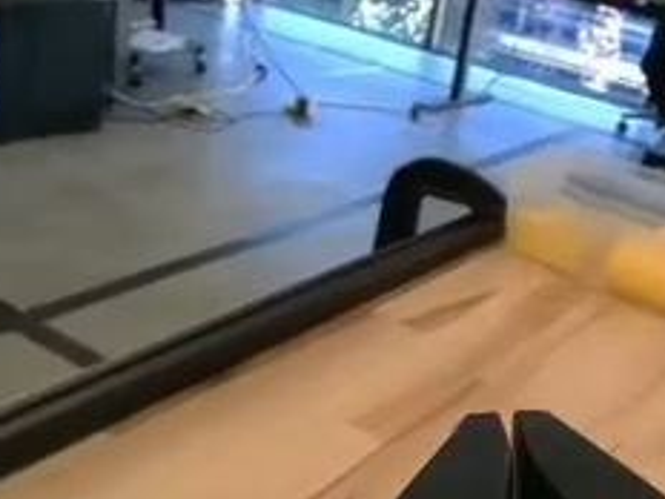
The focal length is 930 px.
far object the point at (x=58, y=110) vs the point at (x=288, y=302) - the point at (x=58, y=110)
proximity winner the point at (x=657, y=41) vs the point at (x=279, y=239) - the point at (x=279, y=239)
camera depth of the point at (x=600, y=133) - 4.41 metres
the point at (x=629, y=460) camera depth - 0.45 metres
